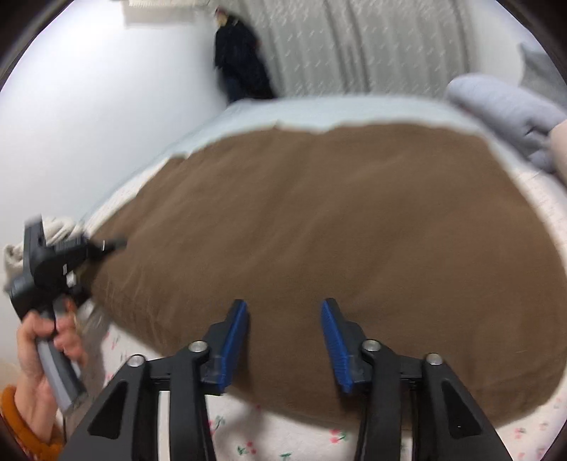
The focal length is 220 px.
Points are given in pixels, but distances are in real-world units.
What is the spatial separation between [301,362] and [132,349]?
0.177 m

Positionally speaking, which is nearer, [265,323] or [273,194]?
[265,323]

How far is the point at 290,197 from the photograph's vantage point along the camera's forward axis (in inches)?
7.00

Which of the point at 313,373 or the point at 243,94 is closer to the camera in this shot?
the point at 313,373

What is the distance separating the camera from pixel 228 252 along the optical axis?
150 millimetres

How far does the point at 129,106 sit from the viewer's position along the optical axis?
3.194 feet

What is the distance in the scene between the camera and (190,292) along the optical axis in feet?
0.439

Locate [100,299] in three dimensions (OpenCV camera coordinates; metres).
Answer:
(-0.192, 0.054, 0.162)

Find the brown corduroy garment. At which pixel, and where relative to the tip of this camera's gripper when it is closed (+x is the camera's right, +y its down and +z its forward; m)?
[319, 227], offset (0.022, -0.050, 0.017)

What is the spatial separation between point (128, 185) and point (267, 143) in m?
0.505

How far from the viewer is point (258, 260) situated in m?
0.139

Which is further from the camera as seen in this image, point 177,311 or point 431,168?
point 431,168

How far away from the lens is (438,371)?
0.055 meters

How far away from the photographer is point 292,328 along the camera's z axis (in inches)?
4.29

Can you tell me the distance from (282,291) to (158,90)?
1.869 meters

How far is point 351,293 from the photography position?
113mm

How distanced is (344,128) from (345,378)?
0.278 metres

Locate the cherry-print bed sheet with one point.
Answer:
[293,438]

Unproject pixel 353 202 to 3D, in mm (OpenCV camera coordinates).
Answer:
(51, -34, 156)
